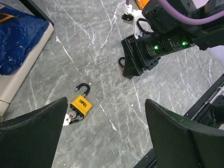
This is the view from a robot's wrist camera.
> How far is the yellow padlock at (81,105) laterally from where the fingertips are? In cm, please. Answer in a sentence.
To be in line with the yellow padlock at (81,105), the fingertips should slide 7.0 cm left.
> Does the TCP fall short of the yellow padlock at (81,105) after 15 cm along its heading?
no
